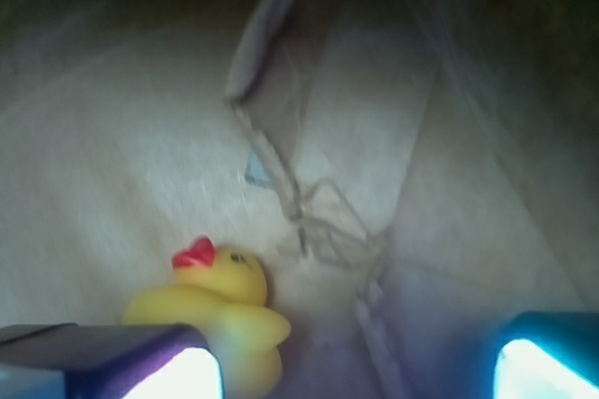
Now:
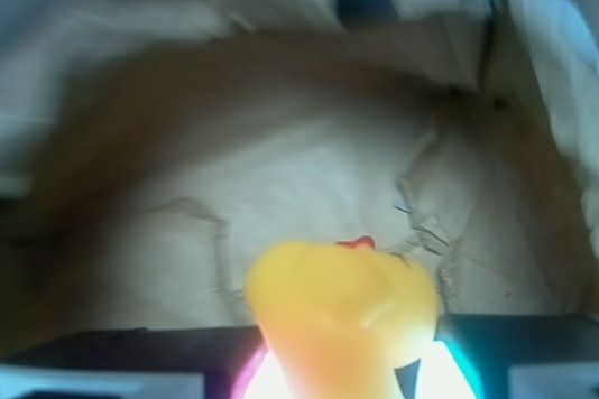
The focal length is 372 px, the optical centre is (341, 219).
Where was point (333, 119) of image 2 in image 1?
[97, 14]
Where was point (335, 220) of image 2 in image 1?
[122, 224]
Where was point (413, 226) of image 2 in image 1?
[289, 215]
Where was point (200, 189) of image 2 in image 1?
out of view
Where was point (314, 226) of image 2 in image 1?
[79, 244]
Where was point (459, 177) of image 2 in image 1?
[373, 99]
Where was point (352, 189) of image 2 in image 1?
[150, 154]
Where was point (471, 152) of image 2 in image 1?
[392, 45]
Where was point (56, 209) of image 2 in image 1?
out of view
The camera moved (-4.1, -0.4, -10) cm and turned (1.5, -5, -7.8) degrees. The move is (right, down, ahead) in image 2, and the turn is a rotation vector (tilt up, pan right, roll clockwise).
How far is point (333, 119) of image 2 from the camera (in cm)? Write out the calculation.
Match in image 1: (97, 14)
Lens distortion: too large to triangulate
Estimated depth ≈ 19.1 cm
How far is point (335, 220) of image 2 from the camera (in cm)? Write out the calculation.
Match in image 1: (122, 224)
Lens distortion: small
With the camera's turn undone = (122, 224) rotated by (-1.5, 5, 7.8) degrees = (164, 207)
Shift in x = 164 − 335 = -171 px
Pixels from centre = 164 − 341 = -177 px
Depth = (focal length × move right − pixels from centre × move ahead) / shift = (372 × (-4.1) − (-177) × (-10)) / (-171) = (-1525.2 − 1770) / (-171) = -3295.2 / (-171) = 19.3 cm
